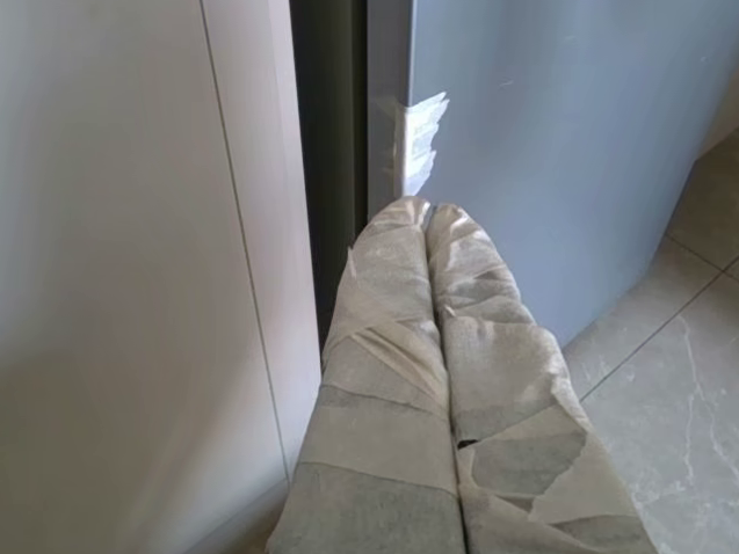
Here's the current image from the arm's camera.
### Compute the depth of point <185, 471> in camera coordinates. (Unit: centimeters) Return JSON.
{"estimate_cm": 81.7}

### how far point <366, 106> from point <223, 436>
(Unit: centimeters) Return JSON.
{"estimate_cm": 41.1}

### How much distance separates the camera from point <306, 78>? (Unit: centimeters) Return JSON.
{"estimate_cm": 61.6}

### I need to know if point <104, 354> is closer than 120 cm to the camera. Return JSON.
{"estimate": true}

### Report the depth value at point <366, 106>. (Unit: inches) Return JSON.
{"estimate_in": 23.9}

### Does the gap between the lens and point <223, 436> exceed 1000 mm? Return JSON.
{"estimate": false}

